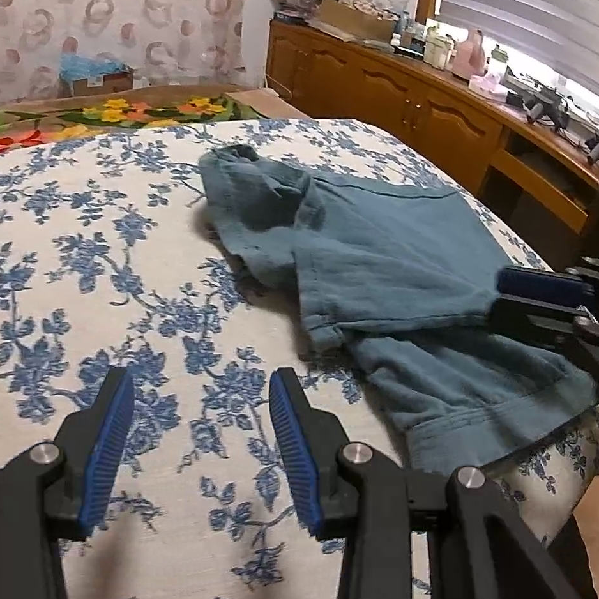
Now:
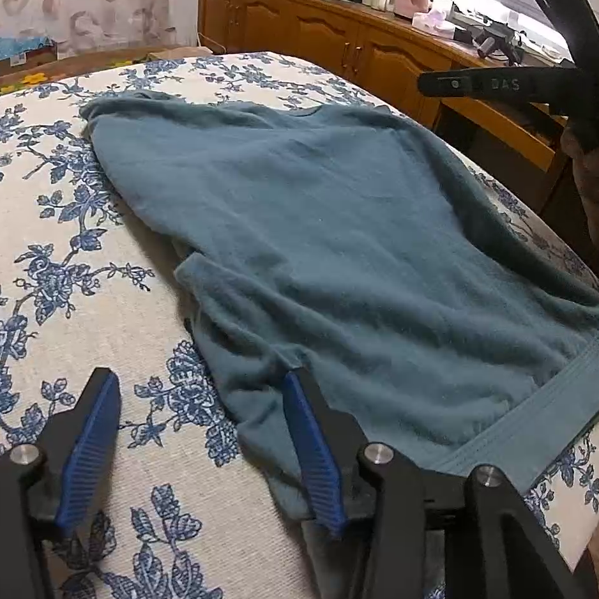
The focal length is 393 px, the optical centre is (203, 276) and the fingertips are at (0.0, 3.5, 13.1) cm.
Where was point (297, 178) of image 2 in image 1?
[381, 236]
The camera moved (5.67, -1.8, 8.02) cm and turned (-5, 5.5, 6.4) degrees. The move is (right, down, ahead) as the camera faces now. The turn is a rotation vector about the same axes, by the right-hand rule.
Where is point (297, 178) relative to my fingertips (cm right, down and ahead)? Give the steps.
Match in image 1: (381, 236)
Lens distortion: too large to triangulate
Depth by eye ~ 19.6 cm
Right of the camera ~ 4.9 cm
Down from the camera ~ -5.1 cm
From the fingertips = (right, down, depth) - fingertips = (4.9, -5.1, 19.6) - (0.0, 3.5, 13.1) = (4.9, -8.6, 6.5) cm
Between the fingers? no
